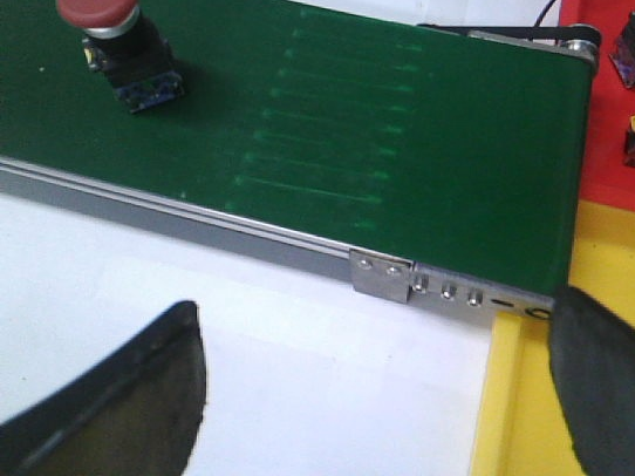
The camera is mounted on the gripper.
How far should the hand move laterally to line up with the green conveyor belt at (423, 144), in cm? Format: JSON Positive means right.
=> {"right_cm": 2.5}
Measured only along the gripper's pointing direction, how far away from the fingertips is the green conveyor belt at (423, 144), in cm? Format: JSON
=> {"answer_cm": 21.3}
